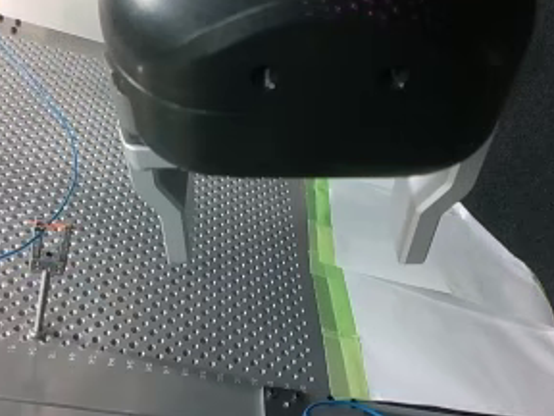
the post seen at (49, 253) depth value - 20.6 inches
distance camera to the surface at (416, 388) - 28.8 inches
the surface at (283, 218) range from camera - 34.7 inches
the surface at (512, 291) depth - 37.5 inches
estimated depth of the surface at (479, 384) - 30.5 inches
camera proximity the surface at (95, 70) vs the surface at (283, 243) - the surface at (283, 243)
